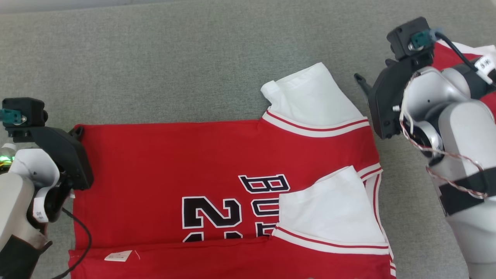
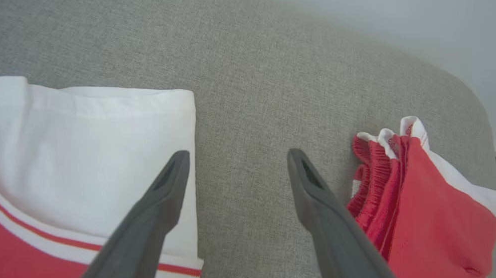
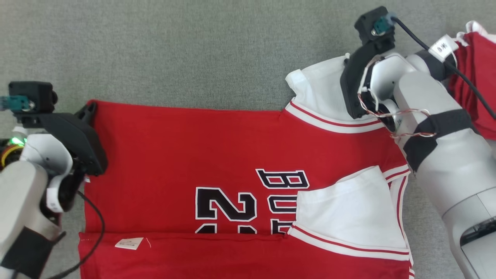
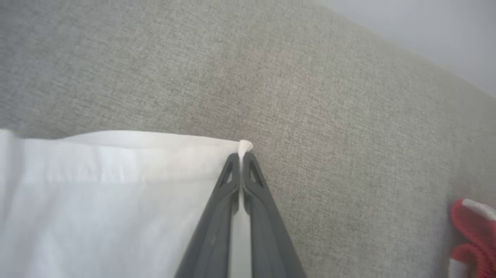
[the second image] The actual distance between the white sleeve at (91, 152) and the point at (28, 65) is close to 7.8 centimetres.
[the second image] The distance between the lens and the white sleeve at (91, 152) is 15.9 centimetres.
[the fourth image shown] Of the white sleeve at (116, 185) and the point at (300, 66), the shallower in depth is the white sleeve at (116, 185).
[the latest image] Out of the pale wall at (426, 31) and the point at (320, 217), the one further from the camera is the pale wall at (426, 31).
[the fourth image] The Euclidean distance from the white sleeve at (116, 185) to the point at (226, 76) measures 8.0 centimetres.
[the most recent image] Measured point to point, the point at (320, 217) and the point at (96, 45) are 15.1 centimetres apart.
